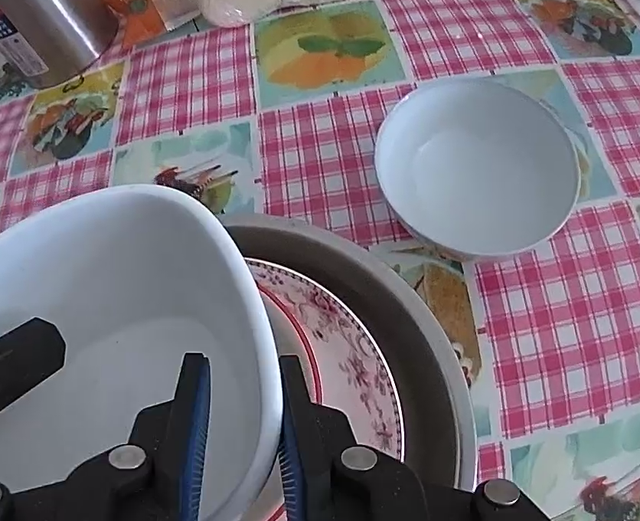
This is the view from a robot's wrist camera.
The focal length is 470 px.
Query: What's the z-distance of the spot at <558, 155> from the camera?
Result: 23.9cm
Query: What's the range from the camera to the spot at <555, 498>?
Result: 20.9cm
Query: What's the length of the vector from the spot at <558, 155> to the spot at <53, 13>?
Result: 44.4cm
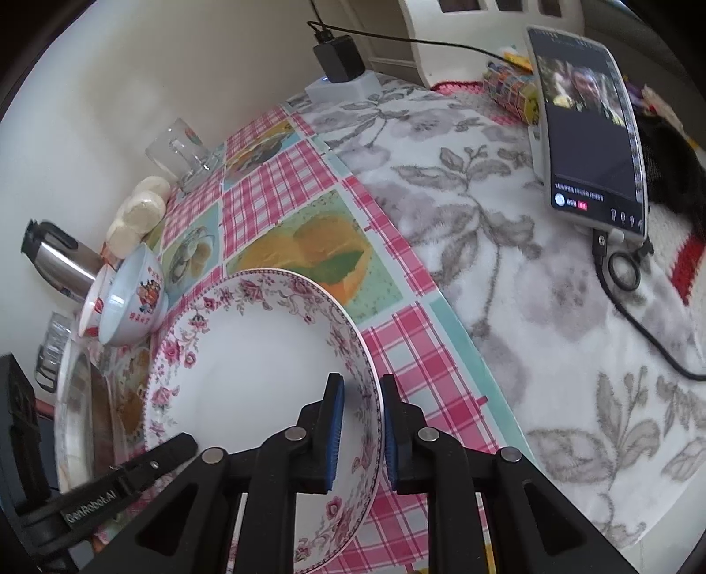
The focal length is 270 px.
Query: What's the z-distance of the spot at <317, 191> from the camera?
Result: 21.3cm
Query: What's the range from the camera to the spot at <426, 134>?
Result: 20.1cm
Query: What's the length of the vector from the spot at <317, 191> to the spot at <426, 134>?
Result: 11.2cm
